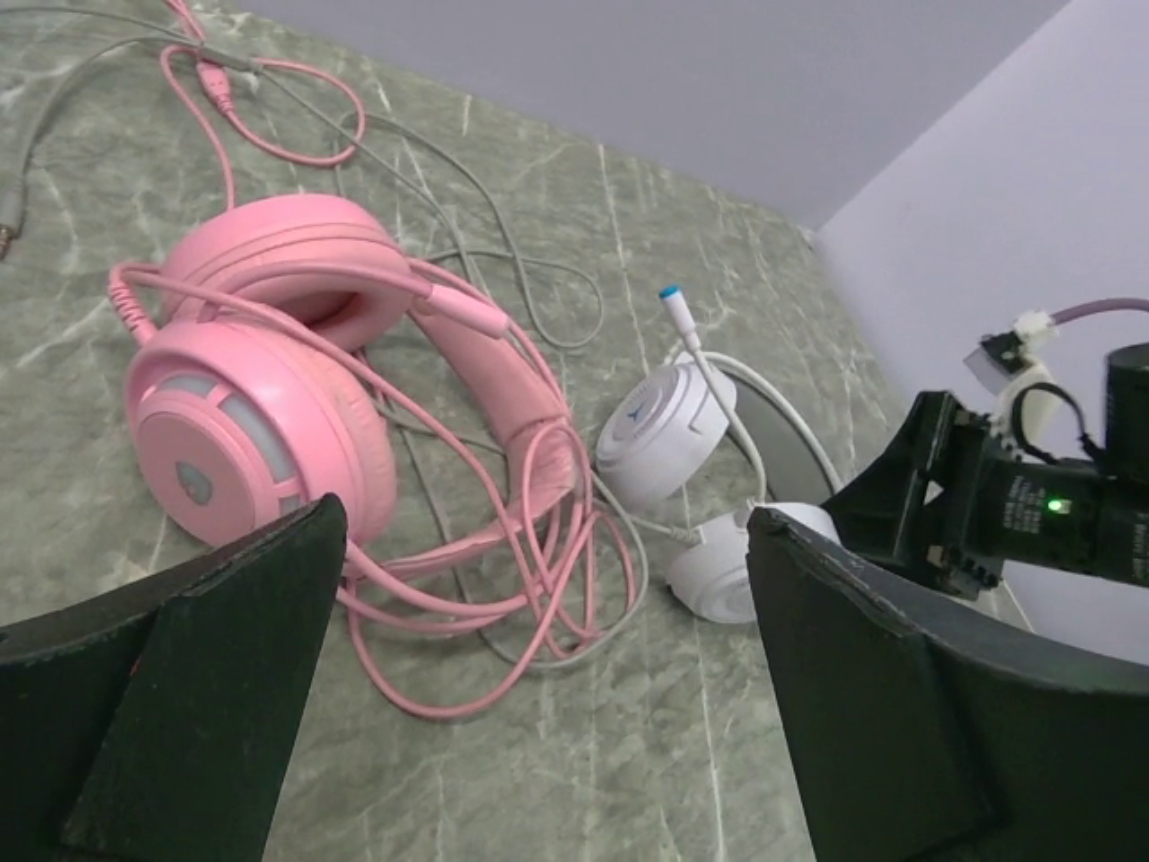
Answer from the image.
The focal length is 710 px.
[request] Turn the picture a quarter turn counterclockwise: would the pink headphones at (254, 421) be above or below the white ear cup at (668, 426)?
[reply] below
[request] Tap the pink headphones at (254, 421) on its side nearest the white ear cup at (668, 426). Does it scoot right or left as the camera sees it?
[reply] left
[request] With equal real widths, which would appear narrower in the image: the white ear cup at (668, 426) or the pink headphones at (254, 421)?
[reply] the white ear cup
